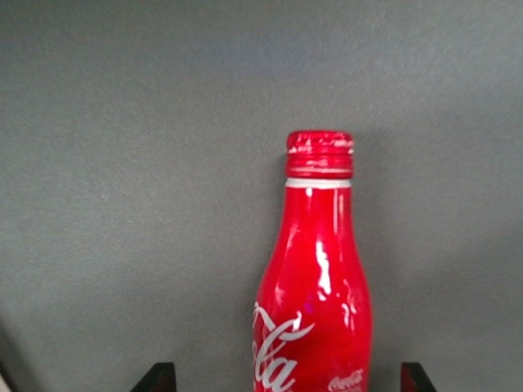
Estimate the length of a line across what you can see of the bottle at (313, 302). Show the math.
True size ≈ 4.7 cm
Opposite edges: (255, 302), (370, 303)
Apparent size = sqrt((370 - 255)^2 + (303 - 302)^2) = 115 px
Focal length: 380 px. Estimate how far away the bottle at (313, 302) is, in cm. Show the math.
Depth = focal length * true size / apparent size = 380 * 4.7 / 115 = 15.5 cm
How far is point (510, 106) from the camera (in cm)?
17.9
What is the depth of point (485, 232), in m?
0.187
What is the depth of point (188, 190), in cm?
18.2
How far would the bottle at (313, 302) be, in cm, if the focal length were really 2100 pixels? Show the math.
Depth = focal length * true size / apparent size = 2100 * 4.7 / 115 = 85.8 cm
